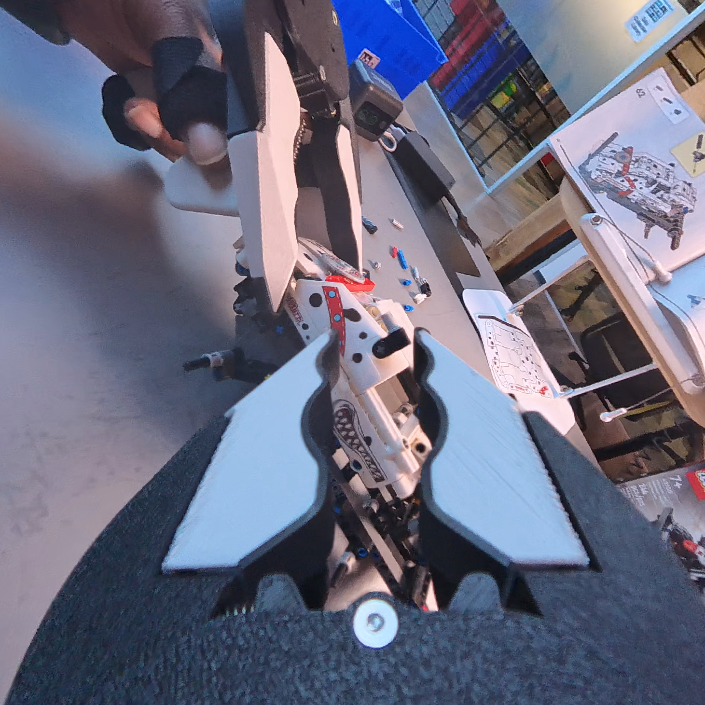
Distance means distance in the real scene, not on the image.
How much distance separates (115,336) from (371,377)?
12.9 centimetres

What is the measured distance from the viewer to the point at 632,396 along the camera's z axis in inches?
76.56

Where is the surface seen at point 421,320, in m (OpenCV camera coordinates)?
(0.073, -0.032, 0.397)

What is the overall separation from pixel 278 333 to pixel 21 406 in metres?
0.101

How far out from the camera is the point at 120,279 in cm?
21.3

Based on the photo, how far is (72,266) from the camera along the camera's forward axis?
201 mm

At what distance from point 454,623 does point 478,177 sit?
4.491 meters

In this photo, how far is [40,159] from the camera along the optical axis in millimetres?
219

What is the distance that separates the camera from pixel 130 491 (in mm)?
167

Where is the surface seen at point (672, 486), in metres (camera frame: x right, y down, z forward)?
(0.360, 0.150, 0.401)

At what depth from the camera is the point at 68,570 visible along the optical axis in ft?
0.468

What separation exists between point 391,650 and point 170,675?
27mm

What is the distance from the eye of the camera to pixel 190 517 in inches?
2.78

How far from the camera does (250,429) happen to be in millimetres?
91

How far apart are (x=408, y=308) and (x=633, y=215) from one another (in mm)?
256

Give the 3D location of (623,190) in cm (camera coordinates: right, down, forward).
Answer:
(28.6, -16.9, 39.6)

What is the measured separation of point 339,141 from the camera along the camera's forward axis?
208 millimetres
